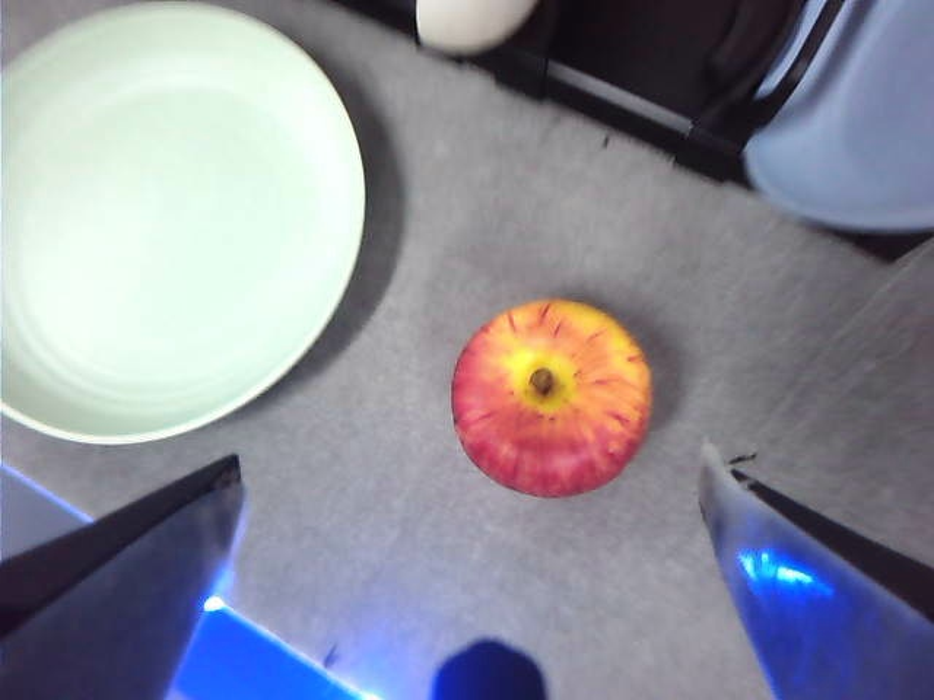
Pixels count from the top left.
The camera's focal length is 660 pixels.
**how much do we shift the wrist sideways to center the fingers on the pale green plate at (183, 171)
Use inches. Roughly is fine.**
5 to the left

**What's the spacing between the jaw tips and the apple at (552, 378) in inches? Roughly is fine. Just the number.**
4

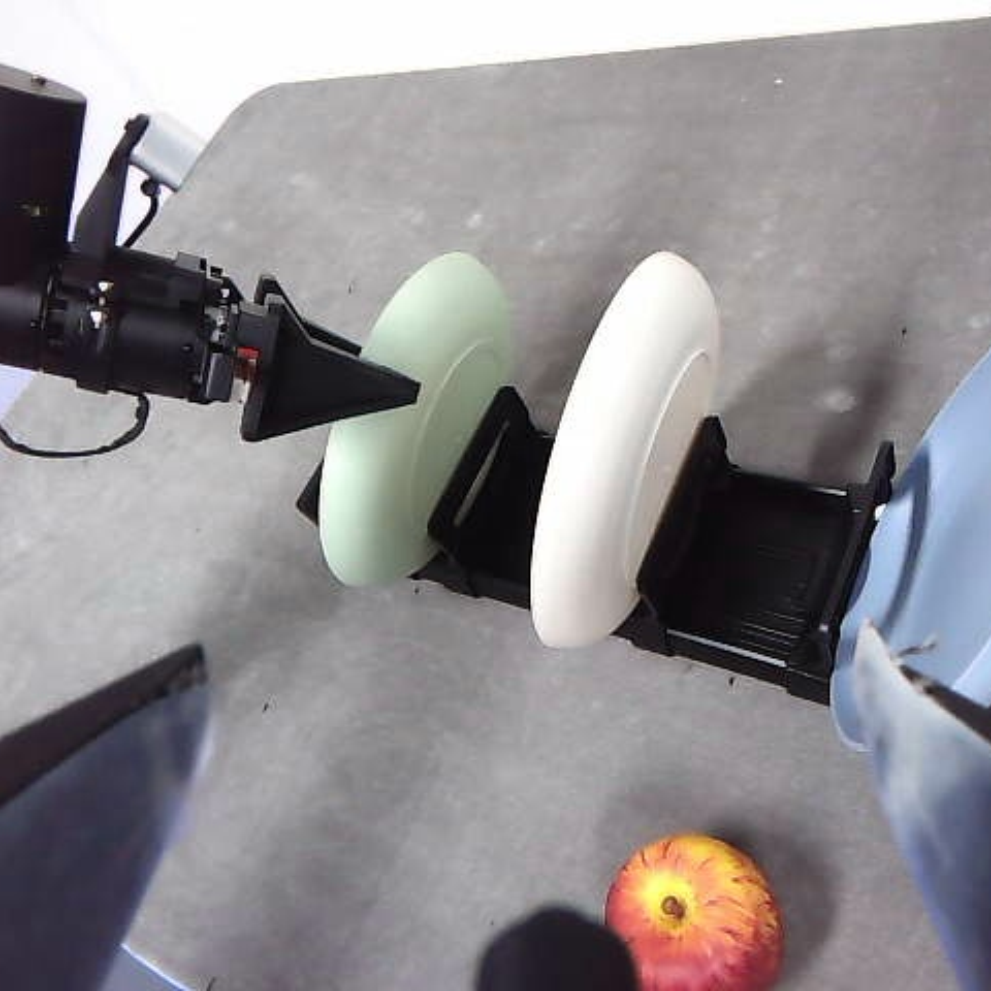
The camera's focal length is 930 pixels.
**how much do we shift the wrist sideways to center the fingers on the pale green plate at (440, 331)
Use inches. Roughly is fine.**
2 to the left

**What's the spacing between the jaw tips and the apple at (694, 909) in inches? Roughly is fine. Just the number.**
12

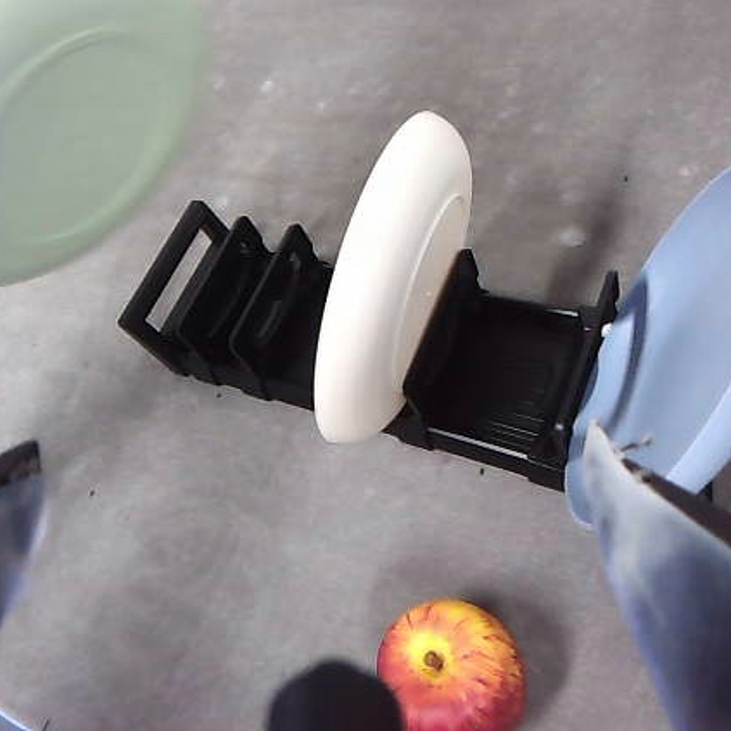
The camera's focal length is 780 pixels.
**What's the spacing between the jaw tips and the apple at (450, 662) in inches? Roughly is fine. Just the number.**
12

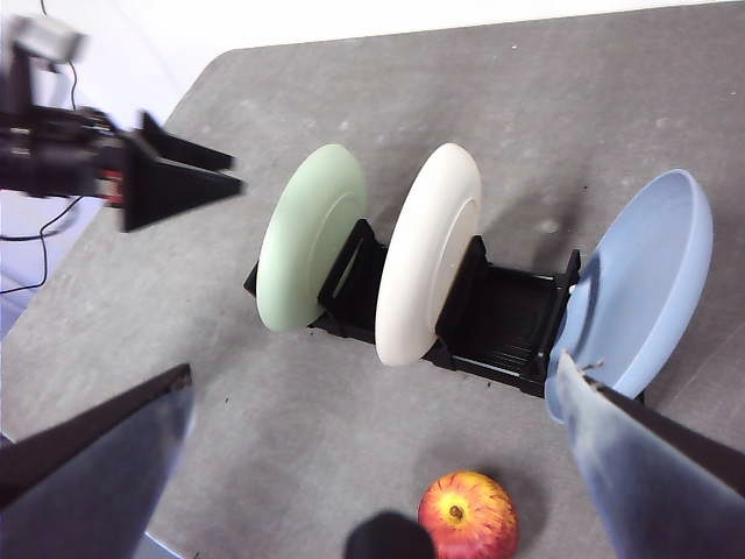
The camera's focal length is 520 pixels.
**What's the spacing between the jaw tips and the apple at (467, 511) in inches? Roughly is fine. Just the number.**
12

